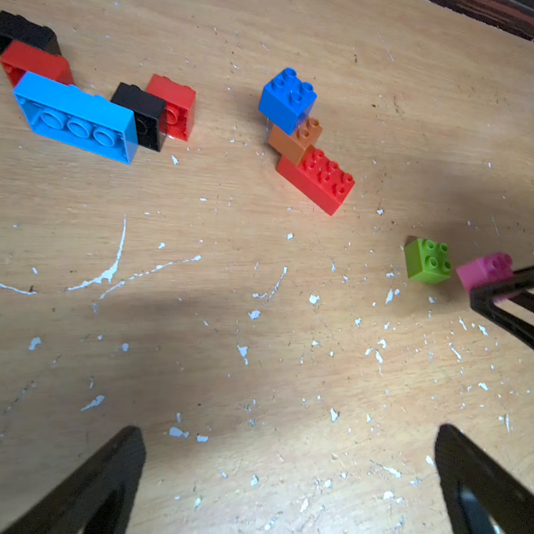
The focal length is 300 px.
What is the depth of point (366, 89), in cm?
35.3
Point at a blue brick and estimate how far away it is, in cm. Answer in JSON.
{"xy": [74, 117], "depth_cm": 19.7}
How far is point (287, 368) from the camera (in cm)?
21.2
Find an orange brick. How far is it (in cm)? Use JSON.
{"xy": [294, 145], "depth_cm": 23.8}
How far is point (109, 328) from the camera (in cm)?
18.4
